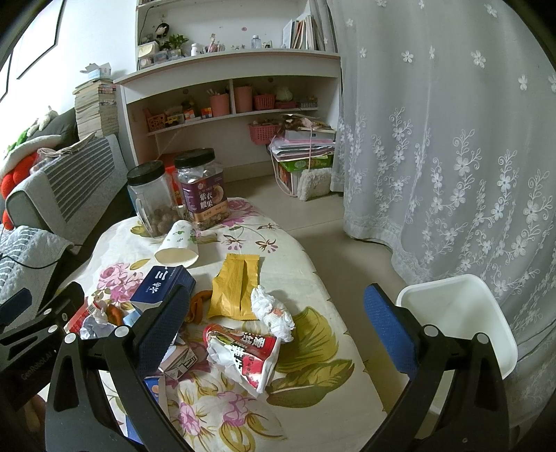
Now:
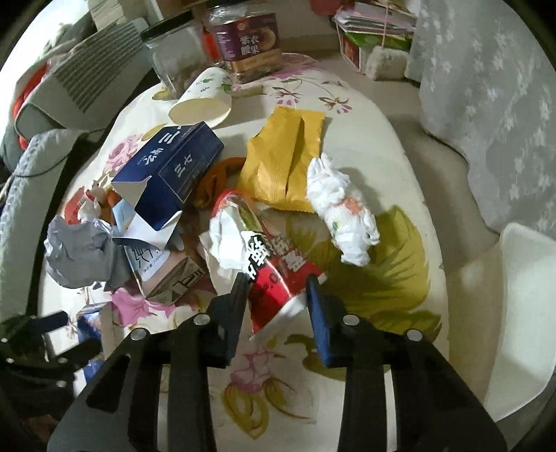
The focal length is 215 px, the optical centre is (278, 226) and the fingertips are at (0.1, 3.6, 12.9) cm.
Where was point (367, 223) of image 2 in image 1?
[286, 319]
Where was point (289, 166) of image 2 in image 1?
[240, 294]
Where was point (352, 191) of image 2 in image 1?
[277, 304]
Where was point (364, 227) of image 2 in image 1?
[285, 321]
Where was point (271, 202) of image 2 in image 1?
[232, 316]
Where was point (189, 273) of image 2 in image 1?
[189, 358]
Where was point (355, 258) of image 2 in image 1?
[283, 338]
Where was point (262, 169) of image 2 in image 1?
[224, 298]
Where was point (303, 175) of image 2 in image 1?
[249, 299]
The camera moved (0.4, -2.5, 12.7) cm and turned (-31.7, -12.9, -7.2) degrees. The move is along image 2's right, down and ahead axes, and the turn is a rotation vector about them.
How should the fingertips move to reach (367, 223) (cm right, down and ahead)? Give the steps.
In image 1: (286, 319)
Lens distortion: too large to triangulate
Depth: about 13.6 cm
Right of the camera: about 6.0 cm
Down from the camera: about -0.2 cm
Offset = (right, down, depth) - fingertips = (6.0, -0.2, 13.6) - (0.1, 3.6, 12.9) = (5.9, -3.8, 0.7) cm
Between the fingers? no
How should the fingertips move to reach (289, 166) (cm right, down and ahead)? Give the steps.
In image 1: (240, 294)
Lens distortion: small
Without the rotation = (240, 294) rotated by (31.7, 12.9, 7.2) degrees = (290, 169)
Disparity in y = 169 - 166 = 3 px, too small to triangulate
Depth: about 18.5 cm
Right of the camera = (x - centre x) * depth / focal length = (289 - 278) * 18.5 / 215 = 0.9 cm
Down from the camera = (y - centre y) * depth / focal length = (166 - 226) * 18.5 / 215 = -5.2 cm
Offset = (right, down, depth) - fingertips = (0.9, -5.2, 18.5) - (0.1, 3.6, 12.9) = (0.8, -8.8, 5.6) cm
Between the fingers? no
